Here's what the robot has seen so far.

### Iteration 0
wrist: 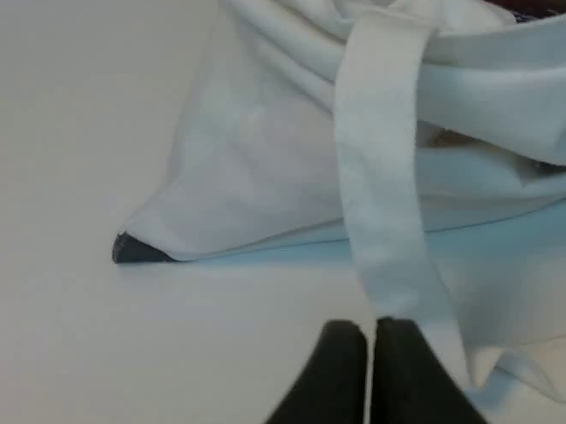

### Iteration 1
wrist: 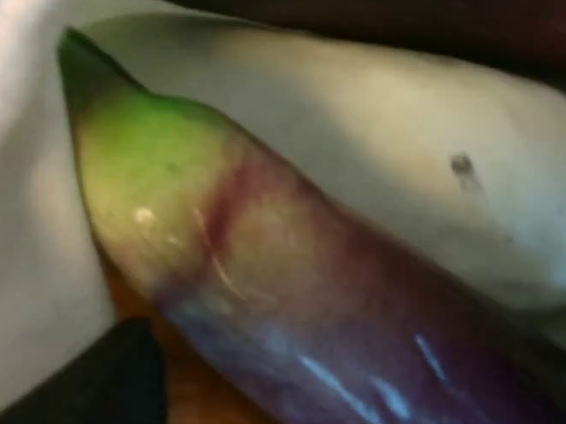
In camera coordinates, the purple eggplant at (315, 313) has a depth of 4.2 inches.
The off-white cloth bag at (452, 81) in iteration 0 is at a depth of 8.9 inches.
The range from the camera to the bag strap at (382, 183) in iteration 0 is 8.6 inches.
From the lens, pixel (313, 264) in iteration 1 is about 4.1 inches away.
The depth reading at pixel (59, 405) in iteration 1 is 3.6 inches.
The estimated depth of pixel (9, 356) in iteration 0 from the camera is 12.3 inches.
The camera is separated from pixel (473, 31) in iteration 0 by 8.3 inches.
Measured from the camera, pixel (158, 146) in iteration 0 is 15.6 inches away.
